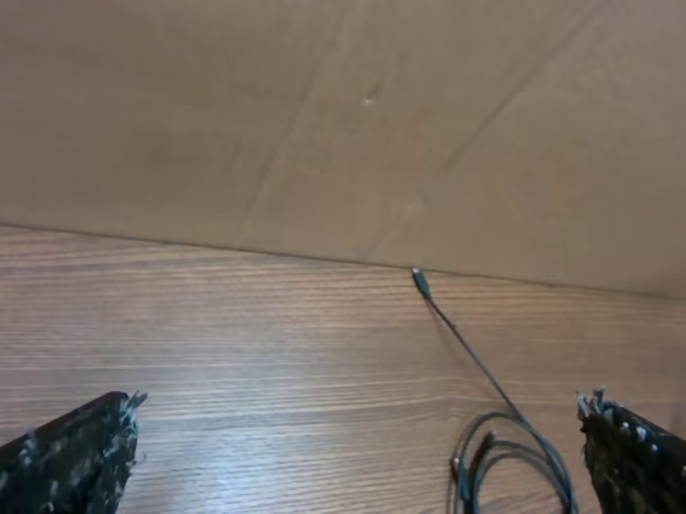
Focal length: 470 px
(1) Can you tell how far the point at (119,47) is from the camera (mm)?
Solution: 273 millimeters
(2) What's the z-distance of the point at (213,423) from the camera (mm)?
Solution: 401 millimeters
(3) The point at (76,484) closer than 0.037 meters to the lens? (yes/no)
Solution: No
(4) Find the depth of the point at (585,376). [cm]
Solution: 59.8 centimeters
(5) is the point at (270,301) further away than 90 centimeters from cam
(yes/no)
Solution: No
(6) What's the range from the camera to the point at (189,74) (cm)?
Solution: 29.4 centimeters
